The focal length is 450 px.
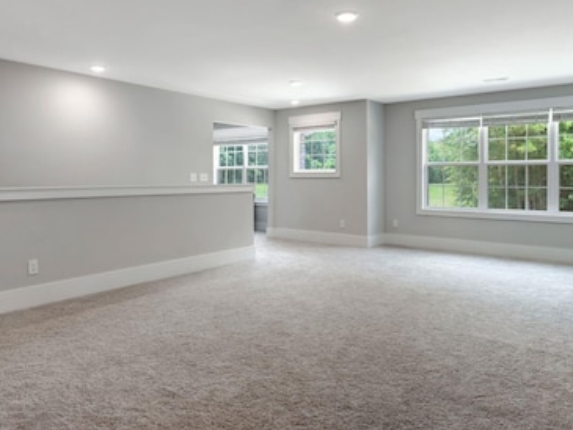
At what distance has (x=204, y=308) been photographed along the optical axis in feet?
12.8

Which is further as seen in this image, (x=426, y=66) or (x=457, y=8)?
(x=426, y=66)

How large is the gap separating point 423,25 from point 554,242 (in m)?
3.99

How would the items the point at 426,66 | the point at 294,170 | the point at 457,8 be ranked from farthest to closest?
the point at 294,170 → the point at 426,66 → the point at 457,8

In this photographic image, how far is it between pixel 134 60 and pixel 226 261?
103 inches

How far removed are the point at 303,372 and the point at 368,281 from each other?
2356 mm

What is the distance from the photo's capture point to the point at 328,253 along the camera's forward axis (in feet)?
21.6

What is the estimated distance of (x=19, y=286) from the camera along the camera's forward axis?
3819 mm

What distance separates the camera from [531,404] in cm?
236

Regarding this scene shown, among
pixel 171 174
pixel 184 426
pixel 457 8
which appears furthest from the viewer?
pixel 171 174

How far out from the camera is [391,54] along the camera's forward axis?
14.4ft

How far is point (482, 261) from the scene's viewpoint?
600 centimetres

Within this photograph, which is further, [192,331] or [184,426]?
[192,331]

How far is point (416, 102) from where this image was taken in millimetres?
7102

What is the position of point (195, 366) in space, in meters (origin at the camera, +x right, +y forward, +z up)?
(-0.55, 2.74, -0.89)

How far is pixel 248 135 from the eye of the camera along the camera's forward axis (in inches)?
347

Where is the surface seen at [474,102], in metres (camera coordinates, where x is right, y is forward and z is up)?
(2.76, 6.51, 1.67)

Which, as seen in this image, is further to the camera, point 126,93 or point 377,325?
point 126,93

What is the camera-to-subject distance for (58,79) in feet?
16.2

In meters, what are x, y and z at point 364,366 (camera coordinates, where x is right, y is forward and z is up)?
(0.46, 2.77, -0.89)

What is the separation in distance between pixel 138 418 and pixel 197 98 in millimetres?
5212

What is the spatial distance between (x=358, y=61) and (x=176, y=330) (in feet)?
10.7

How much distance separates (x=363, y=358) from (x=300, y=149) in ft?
18.0
